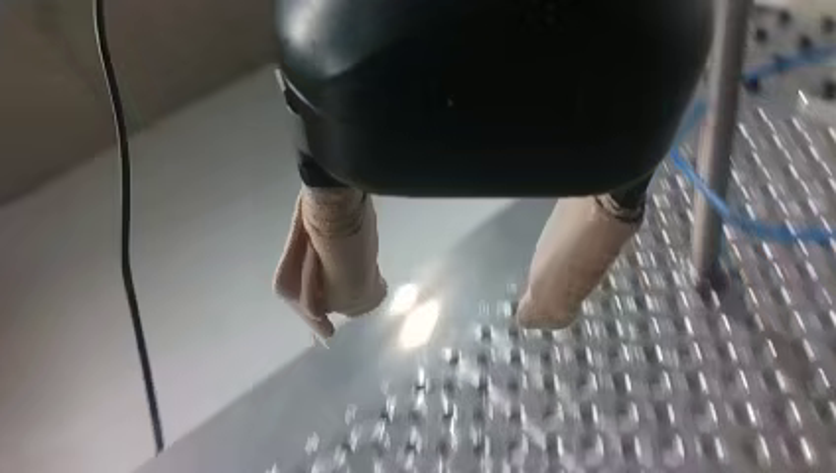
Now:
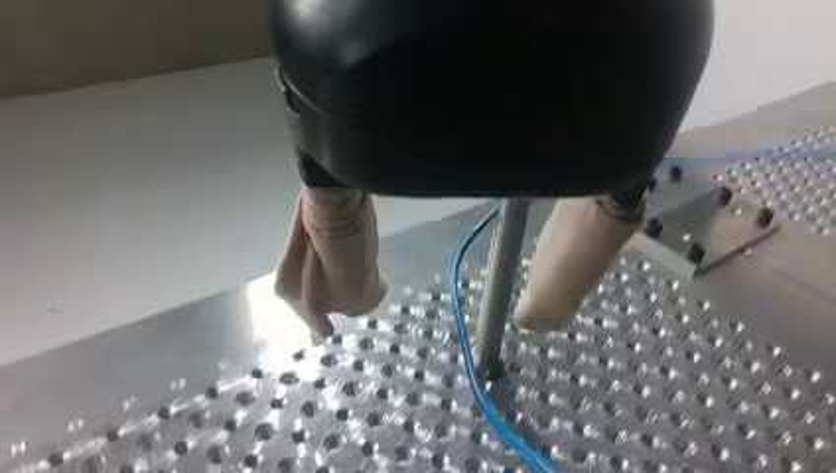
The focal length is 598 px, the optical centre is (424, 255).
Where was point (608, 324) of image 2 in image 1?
[814, 204]
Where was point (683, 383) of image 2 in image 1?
out of view
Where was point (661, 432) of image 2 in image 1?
out of view
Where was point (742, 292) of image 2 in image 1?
out of view
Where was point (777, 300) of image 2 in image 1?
out of view
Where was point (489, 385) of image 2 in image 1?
[716, 296]
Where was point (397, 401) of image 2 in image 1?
[628, 330]
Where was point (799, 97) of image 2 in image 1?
out of view
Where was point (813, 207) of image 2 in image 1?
out of view
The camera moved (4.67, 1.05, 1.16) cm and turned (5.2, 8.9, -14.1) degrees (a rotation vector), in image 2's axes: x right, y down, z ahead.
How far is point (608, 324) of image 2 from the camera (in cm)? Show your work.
Match in image 1: (814, 204)
Lens distortion: small
With the camera's turn undone = (814, 204) rotated by (-5.2, -8.9, 14.1) degrees = (689, 338)
Disparity in x = 689 − 608 = 81 px
Pixels from centre = 689 − 424 = 265 px
Depth = (focal length × move right − pixels from centre × move ahead) / disparity = (598 × 4.67 − 265 × 1.16) / 81 = (2792.66 − 307.4) / 81 = 2485.26 / 81 = 30.7 cm
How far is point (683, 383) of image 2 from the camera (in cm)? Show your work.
Match in image 1: out of view, so can't triangulate
Depth by eye ≈ 28.0 cm
